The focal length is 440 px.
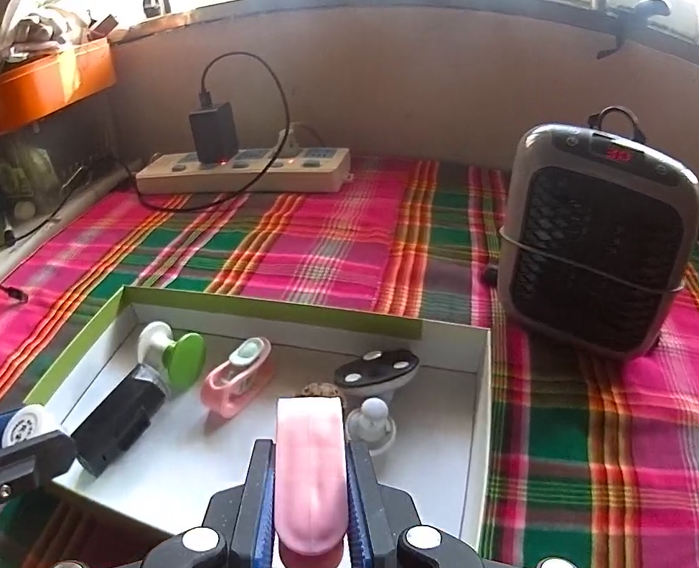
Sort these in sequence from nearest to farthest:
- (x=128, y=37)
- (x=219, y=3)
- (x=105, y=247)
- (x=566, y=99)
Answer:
(x=105, y=247), (x=566, y=99), (x=219, y=3), (x=128, y=37)

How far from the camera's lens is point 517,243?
0.25 metres

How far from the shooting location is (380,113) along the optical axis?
51.7cm

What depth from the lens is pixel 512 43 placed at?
0.42 metres

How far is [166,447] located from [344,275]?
0.589ft

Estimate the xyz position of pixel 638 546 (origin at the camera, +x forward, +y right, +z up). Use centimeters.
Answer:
(15.4, 14.8, -12.0)

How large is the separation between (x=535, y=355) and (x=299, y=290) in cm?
17.0

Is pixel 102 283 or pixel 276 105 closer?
pixel 102 283

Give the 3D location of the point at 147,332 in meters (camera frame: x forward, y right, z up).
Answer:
(0.238, -0.118, -0.026)

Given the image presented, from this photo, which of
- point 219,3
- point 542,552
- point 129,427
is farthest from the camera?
point 219,3

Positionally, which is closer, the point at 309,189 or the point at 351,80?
the point at 309,189

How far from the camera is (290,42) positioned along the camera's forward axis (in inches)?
19.36

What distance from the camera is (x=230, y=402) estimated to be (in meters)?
0.23

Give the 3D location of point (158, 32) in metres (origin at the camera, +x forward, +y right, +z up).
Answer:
(0.517, -0.257, 0.370)

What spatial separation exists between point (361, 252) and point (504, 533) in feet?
0.79

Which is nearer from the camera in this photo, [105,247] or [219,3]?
[105,247]

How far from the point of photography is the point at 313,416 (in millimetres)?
113

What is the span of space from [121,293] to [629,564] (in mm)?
344

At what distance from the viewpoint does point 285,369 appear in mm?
256

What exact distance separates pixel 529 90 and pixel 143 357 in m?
0.48

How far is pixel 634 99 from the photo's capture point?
404 mm

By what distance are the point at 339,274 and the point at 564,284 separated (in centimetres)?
16.4

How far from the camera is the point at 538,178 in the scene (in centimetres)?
22.6
